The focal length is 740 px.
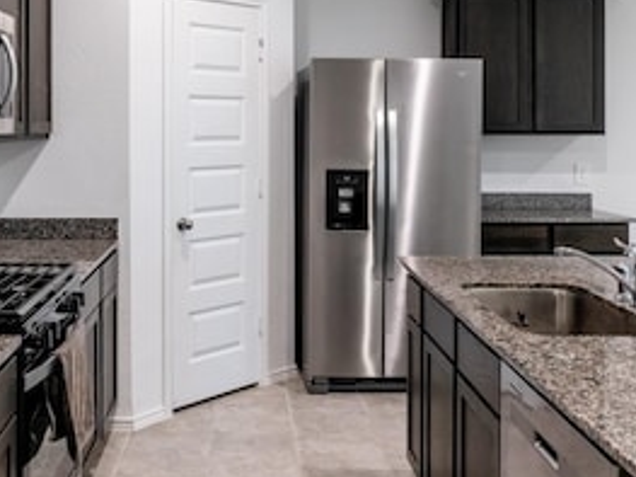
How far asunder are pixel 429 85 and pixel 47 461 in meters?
2.82

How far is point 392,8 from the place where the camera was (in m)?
5.13

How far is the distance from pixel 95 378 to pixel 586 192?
3737 mm

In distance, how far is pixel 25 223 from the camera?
3.44m

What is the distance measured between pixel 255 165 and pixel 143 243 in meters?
0.79

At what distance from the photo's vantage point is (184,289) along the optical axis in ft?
12.2

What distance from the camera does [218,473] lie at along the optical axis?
3.19 meters

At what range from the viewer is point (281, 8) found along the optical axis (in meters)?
4.01

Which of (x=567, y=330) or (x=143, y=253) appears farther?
(x=143, y=253)

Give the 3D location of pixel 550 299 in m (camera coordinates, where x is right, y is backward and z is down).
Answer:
(0.76, -2.59, 0.19)

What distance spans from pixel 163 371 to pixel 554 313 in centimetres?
194

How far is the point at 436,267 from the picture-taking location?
290cm

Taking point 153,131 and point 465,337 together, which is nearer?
point 465,337

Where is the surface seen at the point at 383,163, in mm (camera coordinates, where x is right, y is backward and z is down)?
(349, -4119, -426)

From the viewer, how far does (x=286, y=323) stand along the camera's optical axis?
4376mm

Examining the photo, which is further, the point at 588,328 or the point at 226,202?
the point at 226,202

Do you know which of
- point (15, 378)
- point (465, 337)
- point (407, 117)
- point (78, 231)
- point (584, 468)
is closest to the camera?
point (584, 468)

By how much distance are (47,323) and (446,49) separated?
3.70 meters

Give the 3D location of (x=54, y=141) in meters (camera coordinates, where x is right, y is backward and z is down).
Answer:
(-1.26, -3.41, -0.46)

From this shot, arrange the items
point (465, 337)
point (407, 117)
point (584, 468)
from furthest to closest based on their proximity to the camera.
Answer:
point (407, 117) > point (465, 337) > point (584, 468)

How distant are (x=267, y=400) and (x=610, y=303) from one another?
84.3 inches

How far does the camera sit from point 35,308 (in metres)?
2.09

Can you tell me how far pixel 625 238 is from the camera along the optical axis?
4.82 meters
